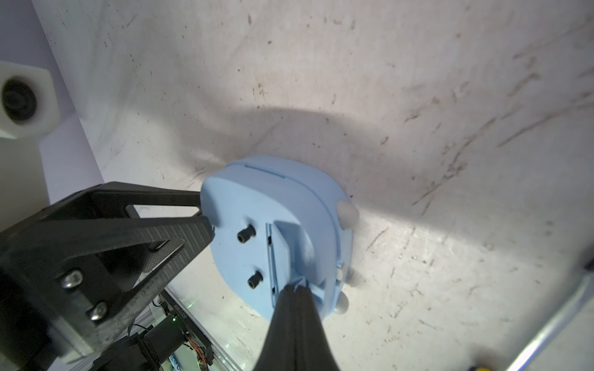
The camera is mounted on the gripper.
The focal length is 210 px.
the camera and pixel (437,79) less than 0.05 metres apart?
No.
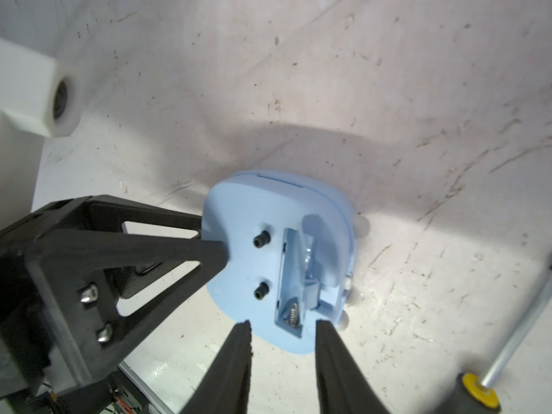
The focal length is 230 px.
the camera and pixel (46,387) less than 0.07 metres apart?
No.
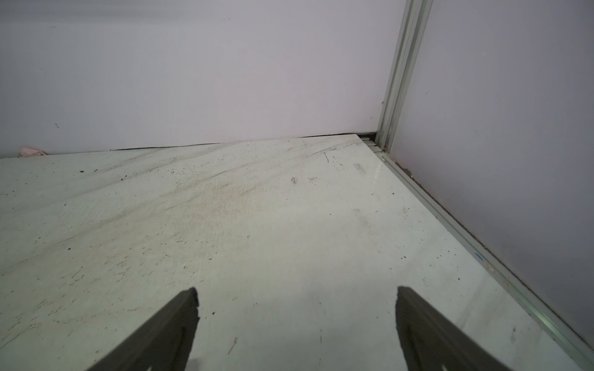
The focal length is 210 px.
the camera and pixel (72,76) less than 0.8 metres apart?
Yes.
